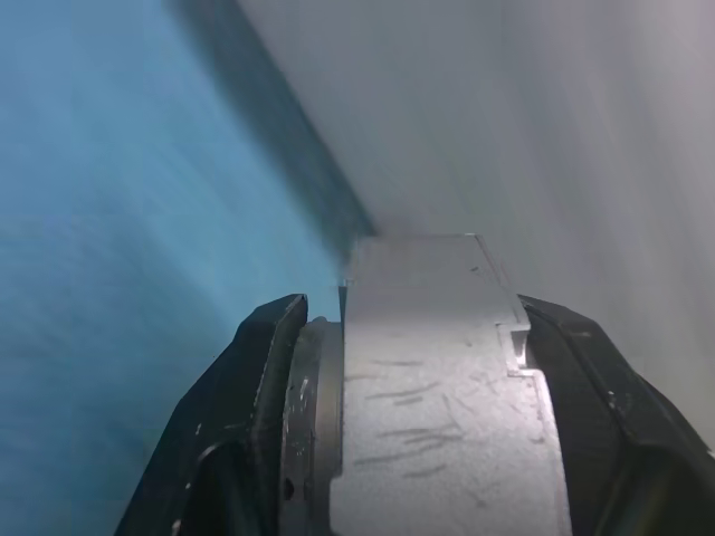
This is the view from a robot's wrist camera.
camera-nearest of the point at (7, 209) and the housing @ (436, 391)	the housing @ (436, 391)
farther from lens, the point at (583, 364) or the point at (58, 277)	the point at (58, 277)
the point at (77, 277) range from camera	0.14 meters
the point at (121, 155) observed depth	0.18 meters
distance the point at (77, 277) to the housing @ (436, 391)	0.13 meters
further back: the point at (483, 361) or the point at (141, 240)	the point at (141, 240)
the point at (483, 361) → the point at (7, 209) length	0.14 meters
